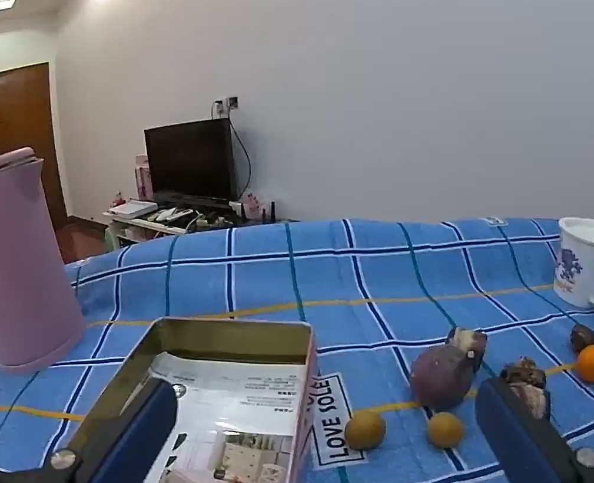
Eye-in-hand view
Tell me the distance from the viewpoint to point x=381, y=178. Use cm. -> I'd say 148.2 cm.
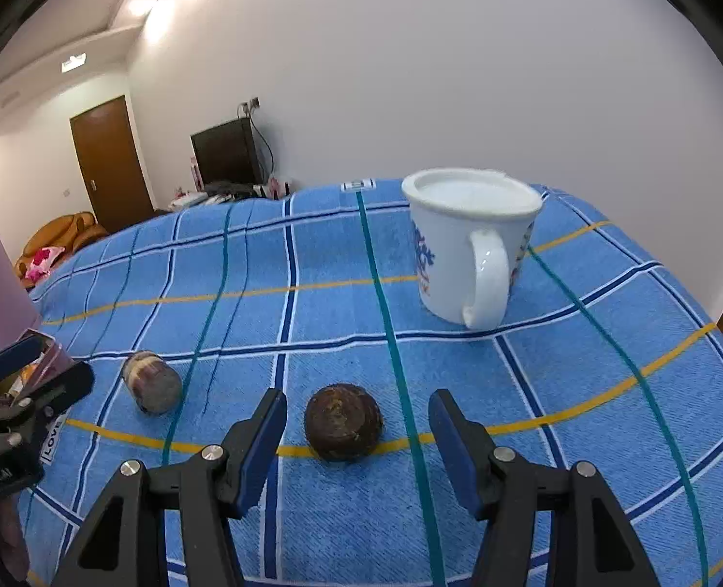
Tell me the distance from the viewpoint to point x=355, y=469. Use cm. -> I'd say 12.9 cm.
